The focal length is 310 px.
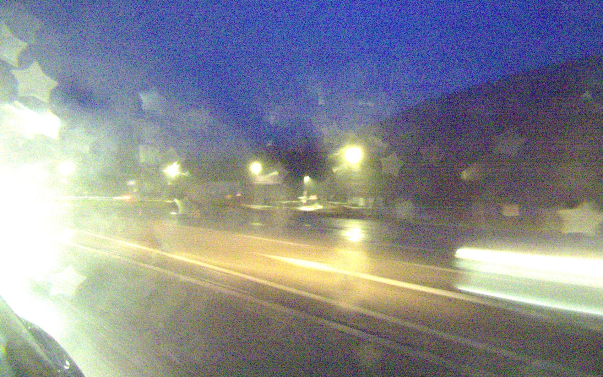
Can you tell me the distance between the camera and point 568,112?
133 feet

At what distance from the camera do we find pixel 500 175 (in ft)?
233

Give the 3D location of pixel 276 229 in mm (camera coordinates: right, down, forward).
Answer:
(-744, 1509, 11566)

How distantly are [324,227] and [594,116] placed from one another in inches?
1610

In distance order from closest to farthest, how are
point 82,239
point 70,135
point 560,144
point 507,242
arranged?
point 70,135 < point 507,242 < point 82,239 < point 560,144

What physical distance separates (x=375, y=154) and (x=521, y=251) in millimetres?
38385

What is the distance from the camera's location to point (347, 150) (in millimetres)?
61051

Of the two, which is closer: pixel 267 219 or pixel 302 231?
pixel 302 231

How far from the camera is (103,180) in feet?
150

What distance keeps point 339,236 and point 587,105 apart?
44.2 meters

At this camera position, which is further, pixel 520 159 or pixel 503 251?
pixel 520 159

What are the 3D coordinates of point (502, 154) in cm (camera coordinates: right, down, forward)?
(4887, -759, 7433)

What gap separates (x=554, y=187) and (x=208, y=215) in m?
42.6

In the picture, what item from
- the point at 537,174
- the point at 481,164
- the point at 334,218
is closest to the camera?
the point at 334,218

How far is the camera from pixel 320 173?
60.5 meters

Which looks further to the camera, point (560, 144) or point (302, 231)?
point (560, 144)

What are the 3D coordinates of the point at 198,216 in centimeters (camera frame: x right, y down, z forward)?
(-587, 171, 1873)

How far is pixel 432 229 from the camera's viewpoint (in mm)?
10516

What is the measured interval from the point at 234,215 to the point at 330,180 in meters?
45.5

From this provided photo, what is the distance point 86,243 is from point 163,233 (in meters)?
2.39

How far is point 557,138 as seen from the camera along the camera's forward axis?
3966cm

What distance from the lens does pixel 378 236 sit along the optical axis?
9426mm

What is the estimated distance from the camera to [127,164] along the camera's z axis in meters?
47.9
